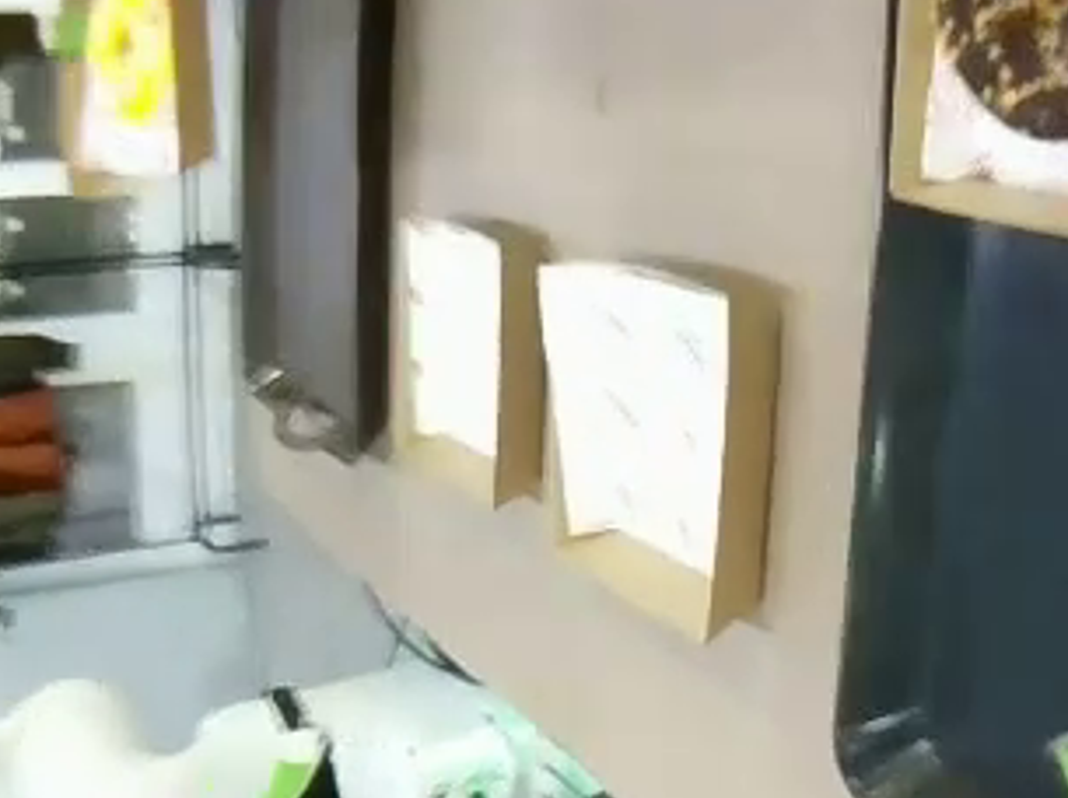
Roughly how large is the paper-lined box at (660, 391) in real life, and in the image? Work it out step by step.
Actual span ≈ 15.3 cm
Opposite edges: (660, 267), (660, 617)
Span in the image = 617 - 267 = 350 px
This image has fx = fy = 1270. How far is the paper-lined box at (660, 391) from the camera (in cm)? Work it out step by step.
Depth = focal length * actual span / span in the image = 1270 * 15.3 / 350 = 55.5 cm
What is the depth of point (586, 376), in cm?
57.7
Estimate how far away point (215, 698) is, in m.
4.429
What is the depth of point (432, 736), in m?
1.025
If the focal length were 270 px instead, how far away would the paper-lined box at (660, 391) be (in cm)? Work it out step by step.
Depth = focal length * actual span / span in the image = 270 * 15.3 / 350 = 11.8 cm
